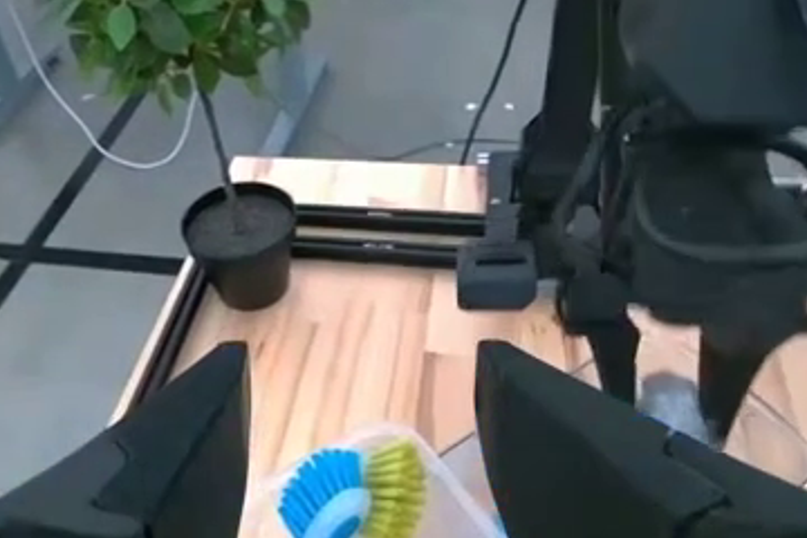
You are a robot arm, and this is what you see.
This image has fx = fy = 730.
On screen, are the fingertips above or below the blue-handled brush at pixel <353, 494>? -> The fingertips appear above the blue-handled brush at pixel <353, 494> in the image.
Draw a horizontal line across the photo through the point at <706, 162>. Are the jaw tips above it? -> No.
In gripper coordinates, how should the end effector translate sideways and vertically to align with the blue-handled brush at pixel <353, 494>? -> The sideways and vertical offset from the gripper's axis to the blue-handled brush at pixel <353, 494> is 0.020 m right and 0.235 m down.
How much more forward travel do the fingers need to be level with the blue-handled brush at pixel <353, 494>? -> The along-axis distance from the fingertips to the blue-handled brush at pixel <353, 494> works out to 0.271 m.
